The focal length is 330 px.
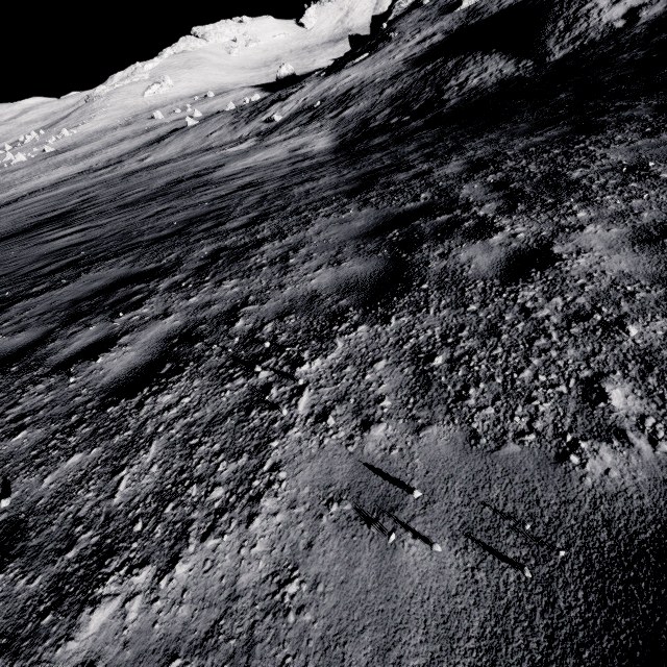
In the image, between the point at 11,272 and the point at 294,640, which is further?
the point at 11,272

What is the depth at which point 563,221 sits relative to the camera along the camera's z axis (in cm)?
323

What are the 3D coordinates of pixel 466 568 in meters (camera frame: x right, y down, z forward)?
(0.48, 0.84, 1.20)

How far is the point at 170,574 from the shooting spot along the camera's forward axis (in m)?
1.41

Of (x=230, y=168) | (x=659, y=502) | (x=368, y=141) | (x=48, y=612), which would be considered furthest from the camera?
(x=230, y=168)

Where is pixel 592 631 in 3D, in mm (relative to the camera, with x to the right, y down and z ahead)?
(778, 894, 1002)

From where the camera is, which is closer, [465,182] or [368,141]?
[465,182]

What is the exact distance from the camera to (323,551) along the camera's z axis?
1.35 m

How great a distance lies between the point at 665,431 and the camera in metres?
1.42

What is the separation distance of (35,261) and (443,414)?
10.4 metres

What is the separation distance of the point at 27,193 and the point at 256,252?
158ft

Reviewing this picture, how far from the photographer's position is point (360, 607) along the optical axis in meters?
1.18

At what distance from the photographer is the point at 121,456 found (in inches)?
80.1

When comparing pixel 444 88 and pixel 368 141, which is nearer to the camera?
pixel 368 141

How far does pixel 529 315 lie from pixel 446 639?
6.12ft

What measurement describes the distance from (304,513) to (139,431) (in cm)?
134

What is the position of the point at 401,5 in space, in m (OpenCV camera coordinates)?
(10.00, -48.03, 48.88)

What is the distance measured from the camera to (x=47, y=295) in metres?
5.29

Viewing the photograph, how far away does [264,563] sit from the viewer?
137 centimetres

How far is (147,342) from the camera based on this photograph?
3.18m

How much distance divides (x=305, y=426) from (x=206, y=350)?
1.35 meters

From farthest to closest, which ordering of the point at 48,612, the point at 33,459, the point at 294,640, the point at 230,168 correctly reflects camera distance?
the point at 230,168
the point at 33,459
the point at 48,612
the point at 294,640

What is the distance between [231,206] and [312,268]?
222 inches
